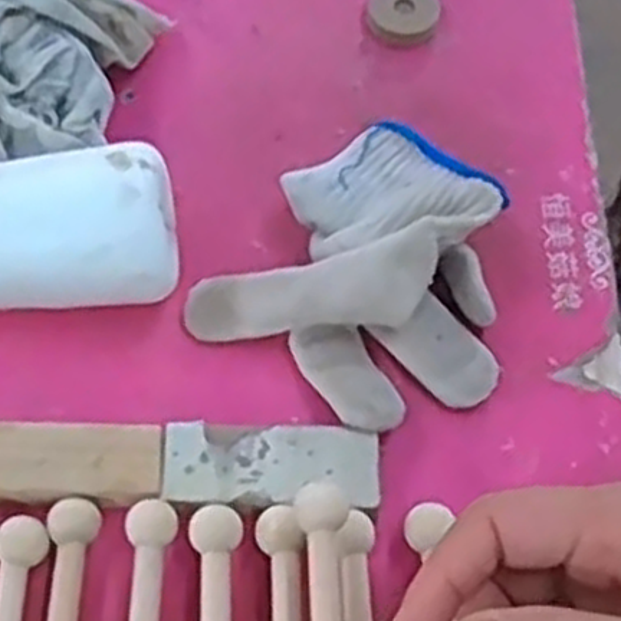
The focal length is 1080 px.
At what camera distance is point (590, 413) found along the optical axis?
43.7 centimetres

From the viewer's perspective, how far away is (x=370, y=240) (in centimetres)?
42.4

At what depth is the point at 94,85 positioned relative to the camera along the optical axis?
47.4 cm

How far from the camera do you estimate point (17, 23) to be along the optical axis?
1.527 ft

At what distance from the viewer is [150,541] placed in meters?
0.394

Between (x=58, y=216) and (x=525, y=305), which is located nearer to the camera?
(x=58, y=216)

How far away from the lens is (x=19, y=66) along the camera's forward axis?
466 millimetres

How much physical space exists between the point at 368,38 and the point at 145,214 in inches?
6.89

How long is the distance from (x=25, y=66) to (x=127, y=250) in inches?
4.32

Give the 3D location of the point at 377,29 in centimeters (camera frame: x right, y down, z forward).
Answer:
(3.3, -13.6, 52.7)

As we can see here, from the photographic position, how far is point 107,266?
41.5cm

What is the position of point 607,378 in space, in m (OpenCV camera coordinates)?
(0.123, 0.028, 0.445)

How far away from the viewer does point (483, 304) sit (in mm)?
442

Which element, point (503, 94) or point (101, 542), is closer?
point (101, 542)

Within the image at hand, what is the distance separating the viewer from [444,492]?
419 mm

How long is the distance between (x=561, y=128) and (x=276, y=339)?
17.4cm

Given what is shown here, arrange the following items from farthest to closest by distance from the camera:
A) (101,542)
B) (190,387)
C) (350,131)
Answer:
1. (350,131)
2. (190,387)
3. (101,542)

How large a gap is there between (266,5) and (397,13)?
0.064 metres

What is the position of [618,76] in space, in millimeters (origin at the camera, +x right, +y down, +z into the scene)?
(414, -314, 1447)

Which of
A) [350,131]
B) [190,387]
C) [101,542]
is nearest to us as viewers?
[101,542]

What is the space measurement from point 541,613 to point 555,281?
0.204 meters

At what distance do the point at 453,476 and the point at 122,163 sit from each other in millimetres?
176

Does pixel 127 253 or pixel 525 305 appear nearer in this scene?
pixel 127 253
